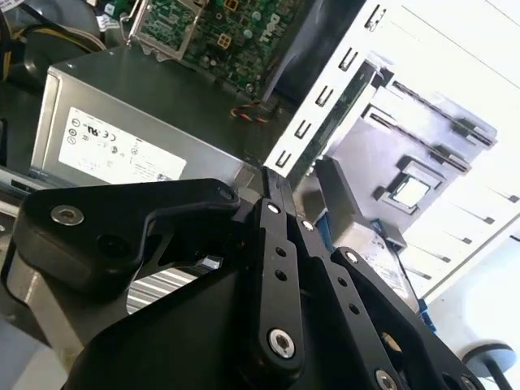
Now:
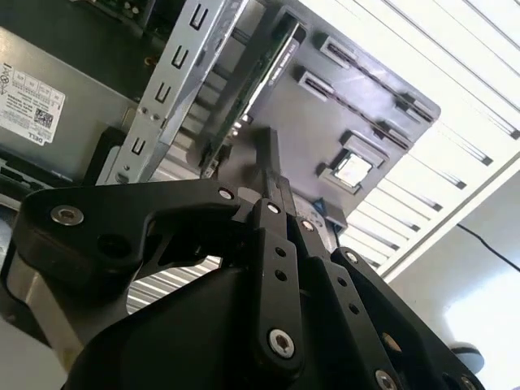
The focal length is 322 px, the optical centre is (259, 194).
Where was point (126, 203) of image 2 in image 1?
on the gripper
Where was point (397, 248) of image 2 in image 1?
[448, 260]
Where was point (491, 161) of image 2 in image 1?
out of view
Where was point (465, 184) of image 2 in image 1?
[517, 198]
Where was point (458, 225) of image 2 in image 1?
[511, 237]
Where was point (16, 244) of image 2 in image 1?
on the gripper
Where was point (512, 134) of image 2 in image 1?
out of view
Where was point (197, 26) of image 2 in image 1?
[321, 103]
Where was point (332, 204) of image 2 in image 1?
[389, 224]
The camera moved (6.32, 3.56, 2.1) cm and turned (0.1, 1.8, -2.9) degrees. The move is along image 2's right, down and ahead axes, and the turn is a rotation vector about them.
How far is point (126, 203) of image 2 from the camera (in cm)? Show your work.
Same point in image 1: it moves with the camera, so can't triangulate
Depth by eye ≈ 8.4 cm
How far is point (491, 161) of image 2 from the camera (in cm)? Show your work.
Same point in image 1: out of view, so can't triangulate
Depth by eye ≈ 38.4 cm
